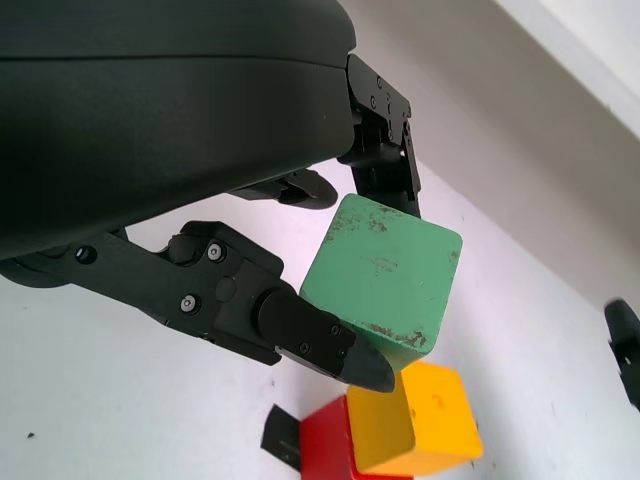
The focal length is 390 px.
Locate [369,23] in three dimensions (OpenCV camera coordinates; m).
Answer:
(0.061, -0.261, 0.477)

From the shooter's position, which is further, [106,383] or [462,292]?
[462,292]

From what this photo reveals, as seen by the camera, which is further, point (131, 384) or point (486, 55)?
point (486, 55)

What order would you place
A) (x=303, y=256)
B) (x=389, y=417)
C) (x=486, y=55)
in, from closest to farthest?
(x=389, y=417) → (x=303, y=256) → (x=486, y=55)

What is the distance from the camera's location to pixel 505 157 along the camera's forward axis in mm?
535

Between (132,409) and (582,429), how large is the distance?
1.511 ft

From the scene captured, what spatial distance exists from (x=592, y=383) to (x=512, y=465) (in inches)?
9.07

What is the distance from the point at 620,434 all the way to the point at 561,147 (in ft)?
1.172

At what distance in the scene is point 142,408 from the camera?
8.20 inches

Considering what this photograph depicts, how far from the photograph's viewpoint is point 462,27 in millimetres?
451

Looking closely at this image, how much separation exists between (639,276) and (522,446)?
41.7 cm

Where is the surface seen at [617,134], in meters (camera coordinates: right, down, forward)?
(0.369, -0.126, 0.481)

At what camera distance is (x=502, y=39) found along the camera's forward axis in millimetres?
446

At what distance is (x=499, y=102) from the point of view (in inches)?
19.46

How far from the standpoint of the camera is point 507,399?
38.0cm

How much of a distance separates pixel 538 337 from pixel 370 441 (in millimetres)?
360

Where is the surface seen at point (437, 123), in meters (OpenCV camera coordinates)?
(0.160, -0.153, 0.529)

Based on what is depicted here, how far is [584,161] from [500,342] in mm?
279

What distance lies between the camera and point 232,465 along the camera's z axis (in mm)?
218

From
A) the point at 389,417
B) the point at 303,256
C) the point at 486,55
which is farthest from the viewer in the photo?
the point at 486,55

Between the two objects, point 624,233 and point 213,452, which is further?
point 624,233

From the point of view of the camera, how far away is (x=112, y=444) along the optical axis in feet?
0.629

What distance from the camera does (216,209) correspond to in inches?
12.02
